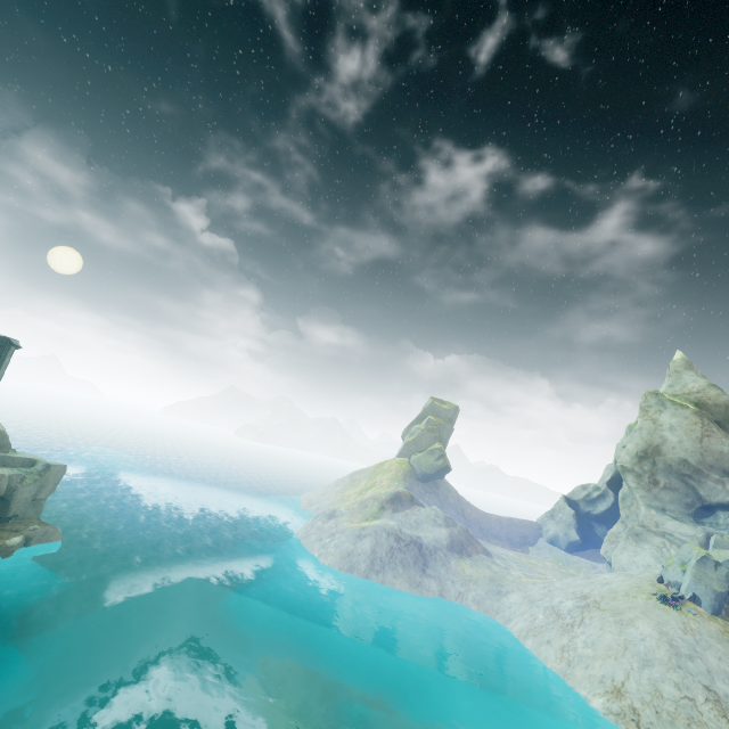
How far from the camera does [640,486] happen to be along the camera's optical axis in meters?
41.3

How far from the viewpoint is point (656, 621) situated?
27.1 metres

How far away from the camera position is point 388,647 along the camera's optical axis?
29.6 meters

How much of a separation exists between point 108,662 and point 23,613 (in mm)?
7228

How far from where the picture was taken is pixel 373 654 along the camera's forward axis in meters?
29.1

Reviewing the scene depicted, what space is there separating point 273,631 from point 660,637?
97.0 feet

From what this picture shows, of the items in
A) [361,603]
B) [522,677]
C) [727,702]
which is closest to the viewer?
[727,702]

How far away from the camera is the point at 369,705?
2569cm

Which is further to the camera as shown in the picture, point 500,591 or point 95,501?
point 95,501

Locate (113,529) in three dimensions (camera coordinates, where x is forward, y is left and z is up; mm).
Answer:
(55000, 37898, -24836)

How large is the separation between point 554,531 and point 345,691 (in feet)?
142

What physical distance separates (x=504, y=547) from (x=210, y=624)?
44235mm

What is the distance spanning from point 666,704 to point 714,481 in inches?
994

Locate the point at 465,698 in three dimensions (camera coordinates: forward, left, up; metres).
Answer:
(24.58, -6.80, -22.54)

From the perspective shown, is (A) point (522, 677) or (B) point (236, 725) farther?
(A) point (522, 677)

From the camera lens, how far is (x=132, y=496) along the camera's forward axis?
71.6 meters

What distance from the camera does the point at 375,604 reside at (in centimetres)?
3416

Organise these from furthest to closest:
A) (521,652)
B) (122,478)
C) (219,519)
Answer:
1. (122,478)
2. (219,519)
3. (521,652)

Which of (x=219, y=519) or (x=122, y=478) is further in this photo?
(x=122, y=478)

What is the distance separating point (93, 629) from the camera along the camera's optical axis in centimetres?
3067

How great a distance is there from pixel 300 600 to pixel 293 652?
14.4 ft

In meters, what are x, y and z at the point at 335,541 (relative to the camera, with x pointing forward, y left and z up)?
(41.78, 3.33, -20.30)

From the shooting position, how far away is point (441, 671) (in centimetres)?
2777
